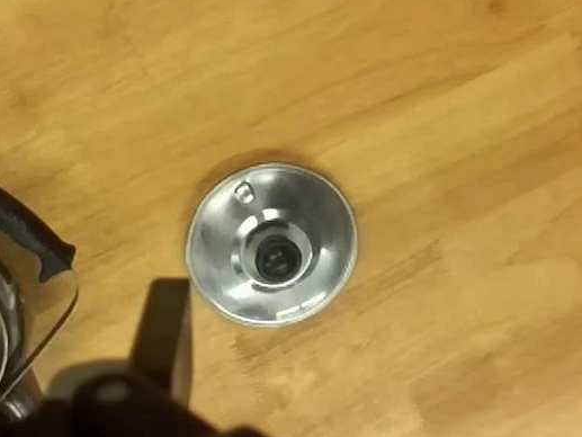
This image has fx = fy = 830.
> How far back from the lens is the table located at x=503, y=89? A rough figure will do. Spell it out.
eighteen inches
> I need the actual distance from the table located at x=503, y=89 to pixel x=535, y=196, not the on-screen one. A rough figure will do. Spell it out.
three inches
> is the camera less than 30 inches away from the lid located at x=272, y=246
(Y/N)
Y
